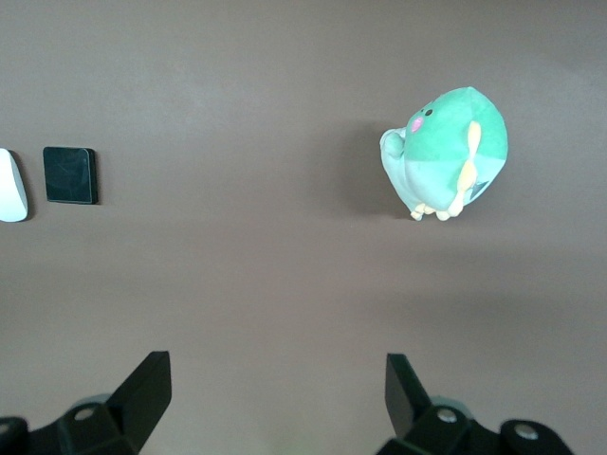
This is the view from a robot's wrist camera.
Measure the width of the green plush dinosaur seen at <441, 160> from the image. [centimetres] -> That'd be about 10.8 centimetres.
